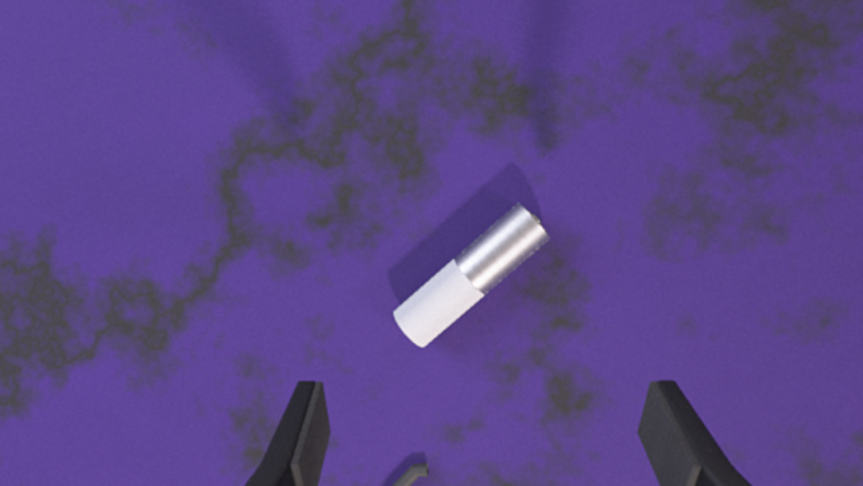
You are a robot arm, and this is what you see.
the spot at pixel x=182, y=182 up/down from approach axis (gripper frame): 2 centimeters up
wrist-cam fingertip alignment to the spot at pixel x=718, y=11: 9 centimeters to the right and 9 centimeters up
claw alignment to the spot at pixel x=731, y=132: 10 centimeters to the right and 4 centimeters up
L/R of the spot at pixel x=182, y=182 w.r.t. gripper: Left
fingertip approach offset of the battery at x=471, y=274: 6 centimeters
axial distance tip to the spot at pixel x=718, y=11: 11 centimeters
